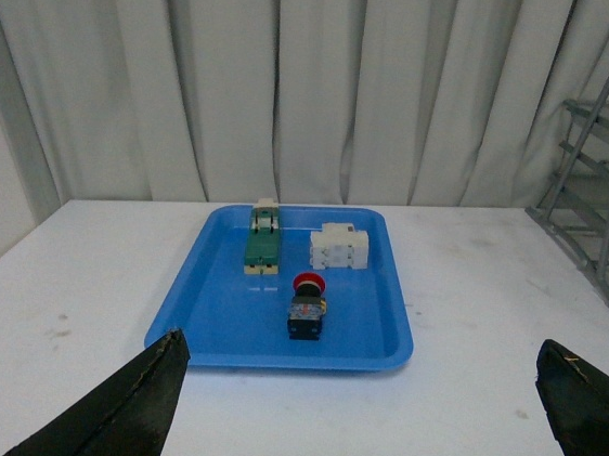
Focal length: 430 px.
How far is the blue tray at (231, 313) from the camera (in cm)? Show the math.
Actual size ≈ 26.1 cm
Edges: (173, 283), (399, 291)
Size in the image = √((399 − 173)² + (291 − 283)²) = 226 px
Distance from the camera = focal length × actual size ÷ size in the image = 430 × 26.1 ÷ 226 = 49.7 cm
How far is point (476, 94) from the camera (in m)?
0.638
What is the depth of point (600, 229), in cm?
56.4
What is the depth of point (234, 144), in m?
0.680
